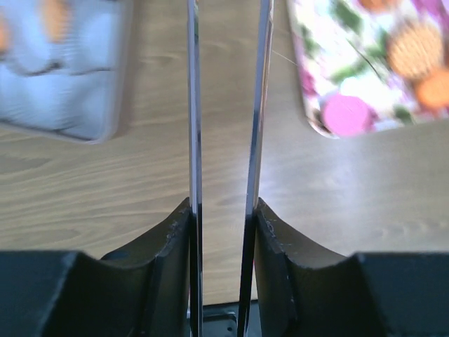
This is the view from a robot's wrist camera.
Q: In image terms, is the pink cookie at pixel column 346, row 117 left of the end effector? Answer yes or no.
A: no
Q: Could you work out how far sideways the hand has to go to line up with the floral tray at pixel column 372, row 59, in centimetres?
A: right: 14.6 centimetres
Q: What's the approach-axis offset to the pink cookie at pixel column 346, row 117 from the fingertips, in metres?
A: 0.132 metres
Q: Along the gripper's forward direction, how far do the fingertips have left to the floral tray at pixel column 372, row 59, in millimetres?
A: 174 millimetres
